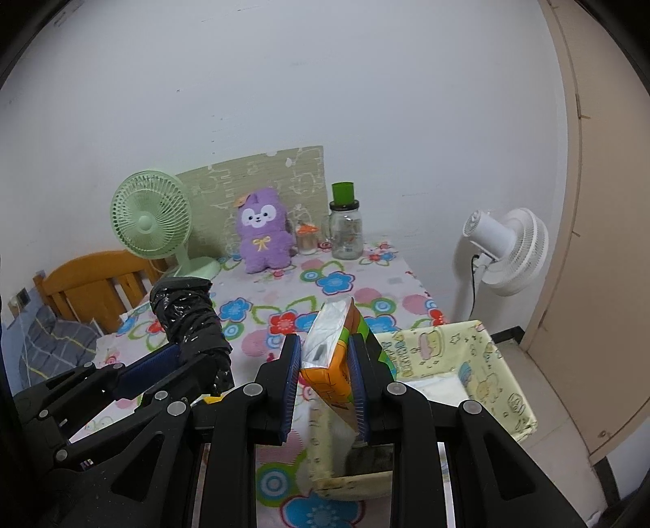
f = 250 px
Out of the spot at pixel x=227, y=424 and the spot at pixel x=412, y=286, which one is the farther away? The spot at pixel x=412, y=286.
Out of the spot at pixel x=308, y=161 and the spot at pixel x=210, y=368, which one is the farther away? The spot at pixel x=308, y=161.
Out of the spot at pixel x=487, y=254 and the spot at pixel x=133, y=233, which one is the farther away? The spot at pixel x=487, y=254.
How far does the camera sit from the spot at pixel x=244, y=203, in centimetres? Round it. ~62 centimetres.
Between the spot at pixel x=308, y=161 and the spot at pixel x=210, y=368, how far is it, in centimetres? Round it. ~62 centimetres.
